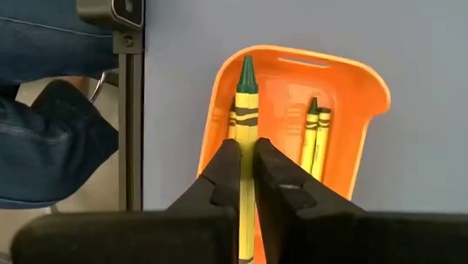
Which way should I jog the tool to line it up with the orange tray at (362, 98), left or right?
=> right
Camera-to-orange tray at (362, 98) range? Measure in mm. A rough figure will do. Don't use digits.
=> one hundred eighty-five millimetres
